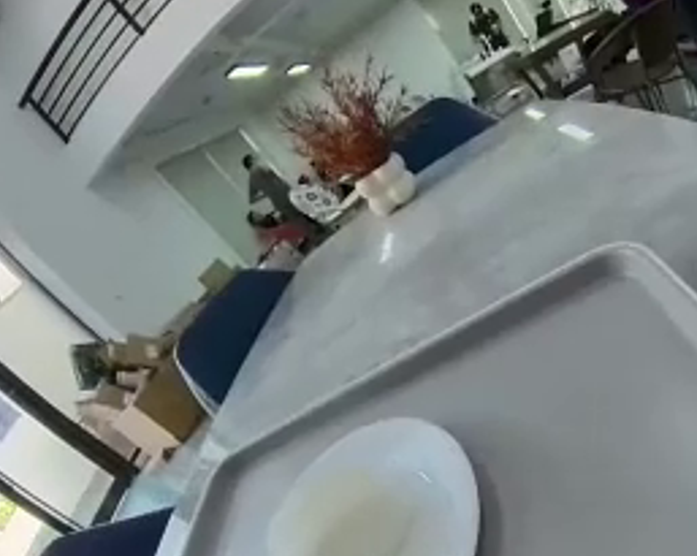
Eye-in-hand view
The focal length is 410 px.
> In this picture, how far from the camera is the plate at column 353, row 497? Roughly is fine.
roughly 0.2m
> whats closer to the camera point column 489, row 299 or point column 272, row 69
point column 489, row 299
> I'd like to know how much farther point column 98, row 69 is than point column 592, row 421 from where the camera is. Roughly is fine.
roughly 3.7m
> Which of point column 318, row 31 or point column 96, row 63 is the shorter distance from the camera?
point column 96, row 63
